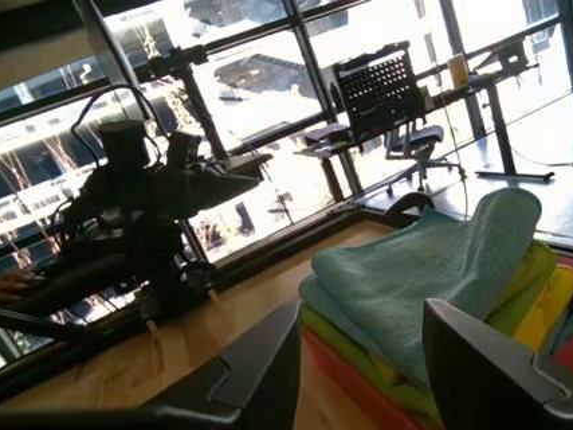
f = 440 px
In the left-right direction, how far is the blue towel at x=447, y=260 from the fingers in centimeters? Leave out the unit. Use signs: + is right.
8.8
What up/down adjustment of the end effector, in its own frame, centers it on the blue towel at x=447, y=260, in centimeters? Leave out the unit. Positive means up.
-7.9
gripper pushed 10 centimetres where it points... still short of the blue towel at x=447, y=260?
yes
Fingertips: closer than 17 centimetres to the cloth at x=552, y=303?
no
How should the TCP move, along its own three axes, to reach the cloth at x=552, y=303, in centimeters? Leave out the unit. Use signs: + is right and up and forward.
15.4, -9.5, 18.2
